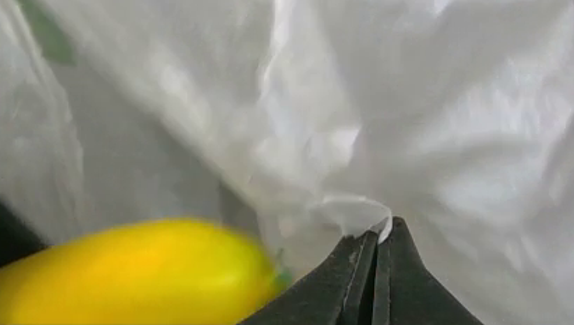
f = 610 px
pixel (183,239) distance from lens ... 0.160 m
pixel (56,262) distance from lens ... 0.169 m
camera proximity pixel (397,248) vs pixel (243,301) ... Pixel (397,248)
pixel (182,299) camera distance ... 0.150 m
